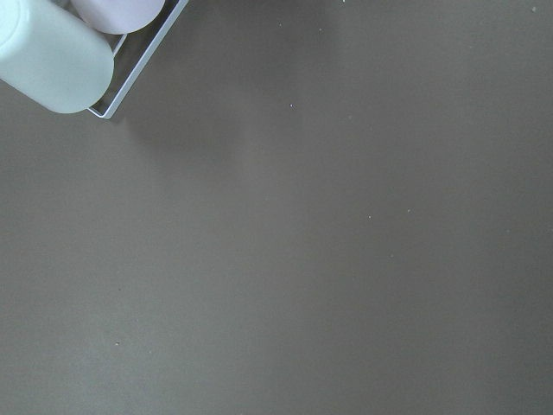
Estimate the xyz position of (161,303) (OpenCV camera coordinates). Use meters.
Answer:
(-0.125, 0.101, 0.436)

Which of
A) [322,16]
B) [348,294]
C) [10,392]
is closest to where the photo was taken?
[322,16]

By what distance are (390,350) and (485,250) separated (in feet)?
0.47

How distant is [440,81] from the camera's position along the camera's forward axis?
0.39m

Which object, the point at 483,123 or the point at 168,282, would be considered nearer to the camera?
the point at 483,123

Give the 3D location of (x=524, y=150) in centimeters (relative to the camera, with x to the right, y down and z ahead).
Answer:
(24.6, -5.9, 39.8)

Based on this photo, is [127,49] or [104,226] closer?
[127,49]

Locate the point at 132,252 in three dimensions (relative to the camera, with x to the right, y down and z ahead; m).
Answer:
(-0.154, 0.046, 0.430)

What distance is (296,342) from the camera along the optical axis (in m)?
0.43

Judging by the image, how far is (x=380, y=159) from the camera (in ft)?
1.33

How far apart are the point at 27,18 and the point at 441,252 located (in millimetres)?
401

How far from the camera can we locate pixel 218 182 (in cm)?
41.6

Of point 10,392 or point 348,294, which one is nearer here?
point 348,294

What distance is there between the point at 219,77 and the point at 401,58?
0.588 feet

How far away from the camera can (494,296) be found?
418mm

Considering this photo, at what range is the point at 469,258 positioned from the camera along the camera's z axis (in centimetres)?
41.4

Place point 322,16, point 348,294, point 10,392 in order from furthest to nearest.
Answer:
point 10,392 > point 348,294 > point 322,16

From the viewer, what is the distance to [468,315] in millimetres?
422

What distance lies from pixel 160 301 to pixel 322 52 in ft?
1.01

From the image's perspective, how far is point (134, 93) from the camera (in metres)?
0.41

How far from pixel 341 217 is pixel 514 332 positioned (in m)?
0.22

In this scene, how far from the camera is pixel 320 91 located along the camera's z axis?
0.40 meters
